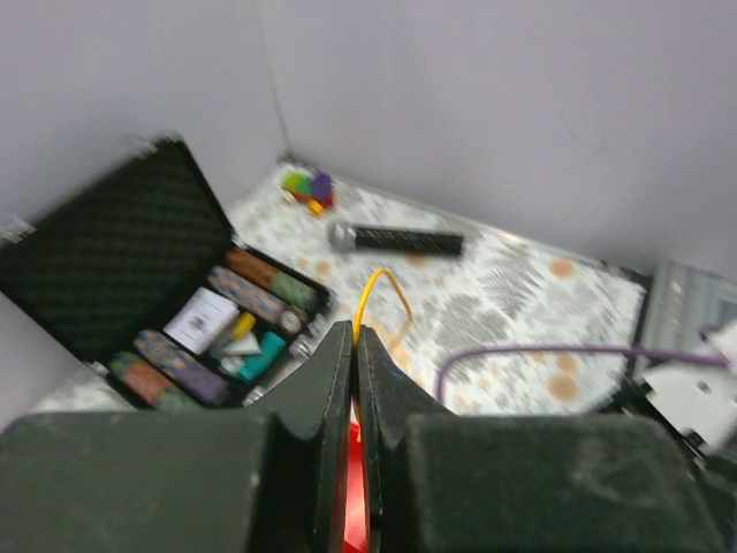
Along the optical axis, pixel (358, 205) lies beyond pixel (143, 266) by 200 millimetres.
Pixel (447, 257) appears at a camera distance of 769 millimetres.
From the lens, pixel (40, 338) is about 624 millimetres away.
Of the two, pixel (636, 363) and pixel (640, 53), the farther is pixel (636, 363).
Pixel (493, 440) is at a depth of 33 millimetres.
